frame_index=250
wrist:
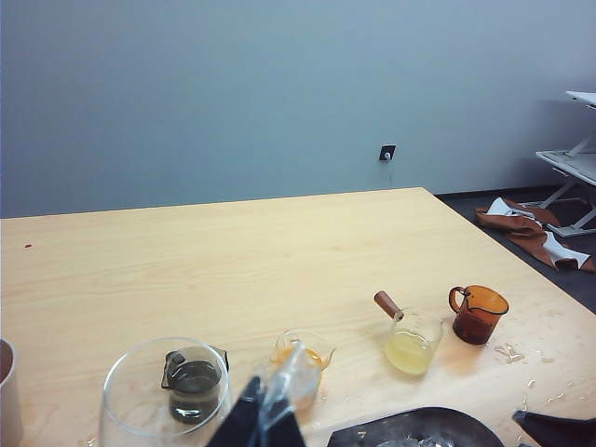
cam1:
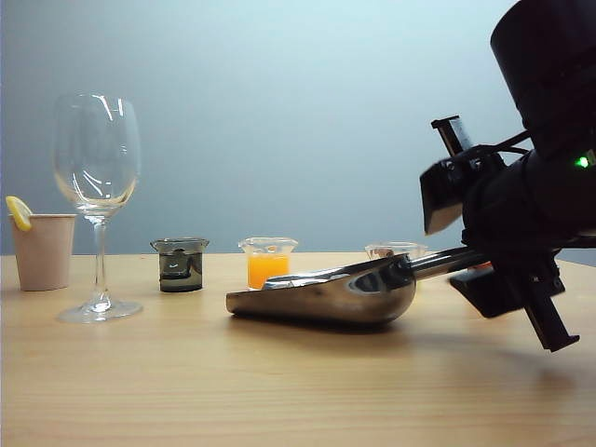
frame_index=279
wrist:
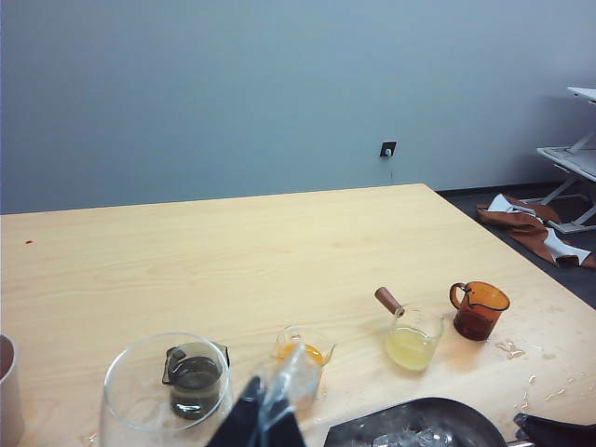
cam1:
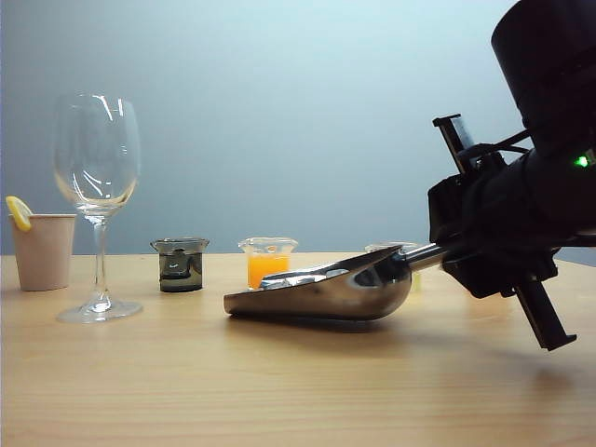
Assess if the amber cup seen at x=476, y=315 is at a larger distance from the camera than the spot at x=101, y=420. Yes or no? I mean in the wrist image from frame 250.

yes

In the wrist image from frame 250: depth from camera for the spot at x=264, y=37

It's about 69.9 in away.

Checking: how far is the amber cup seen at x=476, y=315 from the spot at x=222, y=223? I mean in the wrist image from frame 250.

17.2 in

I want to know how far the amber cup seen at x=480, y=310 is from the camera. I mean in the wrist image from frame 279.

Depth: 21.9 in.

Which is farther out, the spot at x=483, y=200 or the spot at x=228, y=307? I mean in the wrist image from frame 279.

The spot at x=483, y=200 is further.

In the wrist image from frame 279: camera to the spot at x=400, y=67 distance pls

85.6 in from the camera.

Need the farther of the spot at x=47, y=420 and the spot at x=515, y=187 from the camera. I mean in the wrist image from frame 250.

Probably the spot at x=515, y=187.

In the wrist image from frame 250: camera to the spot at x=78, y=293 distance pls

Around 21.8 in.

